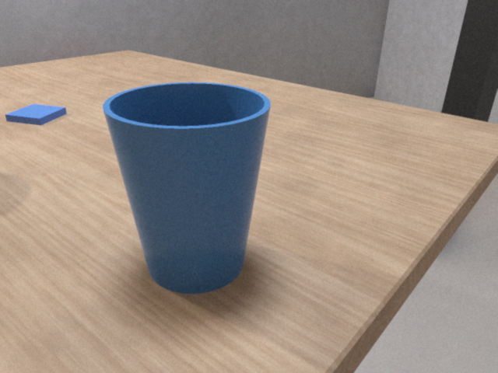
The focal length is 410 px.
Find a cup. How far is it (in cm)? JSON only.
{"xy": [190, 176], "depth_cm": 18.1}
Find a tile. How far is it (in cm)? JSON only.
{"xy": [36, 114], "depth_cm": 46.8}
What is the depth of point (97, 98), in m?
0.562
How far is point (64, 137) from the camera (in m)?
0.429
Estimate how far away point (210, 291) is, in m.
0.225
